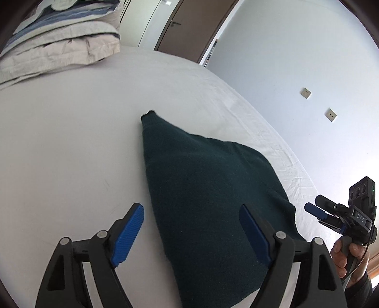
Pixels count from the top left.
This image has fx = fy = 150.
<question>How far does the dark green knitted garment at column 203, row 190 sit from the white bed sheet at column 70, row 142 in centimeters? Number only.</question>
<answer>21.1</answer>
<question>What's the additional depth of the dark green knitted garment at column 203, row 190 compared with the point at column 209, row 273 in centimeters? Number only.</question>
<answer>7.1</answer>
<question>Which has the lower depth value, the white bed sheet at column 70, row 142 or the point at column 214, row 144?</question>
<answer>white bed sheet at column 70, row 142</answer>
